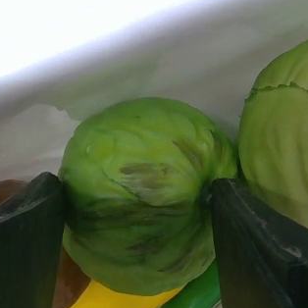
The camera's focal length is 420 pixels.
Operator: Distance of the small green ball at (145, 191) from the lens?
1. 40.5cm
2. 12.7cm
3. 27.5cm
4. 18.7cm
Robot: 2. 12.7cm
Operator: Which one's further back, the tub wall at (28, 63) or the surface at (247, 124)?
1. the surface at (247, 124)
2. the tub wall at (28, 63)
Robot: 2. the tub wall at (28, 63)
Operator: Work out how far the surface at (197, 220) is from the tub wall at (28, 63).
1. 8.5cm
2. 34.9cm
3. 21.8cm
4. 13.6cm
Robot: 4. 13.6cm
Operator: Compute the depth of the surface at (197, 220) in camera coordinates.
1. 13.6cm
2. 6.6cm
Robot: 1. 13.6cm
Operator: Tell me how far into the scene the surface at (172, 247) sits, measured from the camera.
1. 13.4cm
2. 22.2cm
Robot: 1. 13.4cm
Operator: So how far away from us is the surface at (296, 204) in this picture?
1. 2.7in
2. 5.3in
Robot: 2. 5.3in
